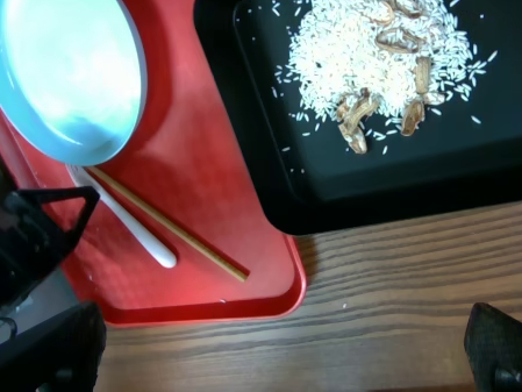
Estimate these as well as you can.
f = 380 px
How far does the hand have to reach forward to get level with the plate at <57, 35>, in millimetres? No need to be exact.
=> 286
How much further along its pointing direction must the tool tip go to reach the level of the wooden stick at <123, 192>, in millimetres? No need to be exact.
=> 261
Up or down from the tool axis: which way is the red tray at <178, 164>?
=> down
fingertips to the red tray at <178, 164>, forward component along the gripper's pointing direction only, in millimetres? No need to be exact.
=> 249
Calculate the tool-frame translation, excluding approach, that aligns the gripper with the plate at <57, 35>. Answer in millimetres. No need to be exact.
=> left by 206 and up by 51
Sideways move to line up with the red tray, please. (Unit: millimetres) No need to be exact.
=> left by 99
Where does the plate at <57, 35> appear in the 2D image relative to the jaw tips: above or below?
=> above
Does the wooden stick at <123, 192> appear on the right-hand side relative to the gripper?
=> no
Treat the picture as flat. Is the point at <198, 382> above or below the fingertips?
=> below
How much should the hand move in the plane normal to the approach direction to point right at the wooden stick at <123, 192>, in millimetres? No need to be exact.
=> left by 161 and down by 93
